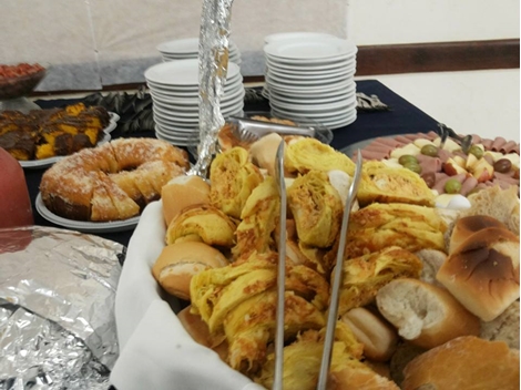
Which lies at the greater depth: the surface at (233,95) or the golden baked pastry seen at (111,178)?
The surface at (233,95) lies farther out.

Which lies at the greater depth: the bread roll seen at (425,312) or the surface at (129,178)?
The surface at (129,178) lies farther out.

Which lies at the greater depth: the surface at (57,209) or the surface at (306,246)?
The surface at (57,209) lies farther out.

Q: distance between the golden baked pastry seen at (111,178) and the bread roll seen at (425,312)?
Straight line: 0.64 m.

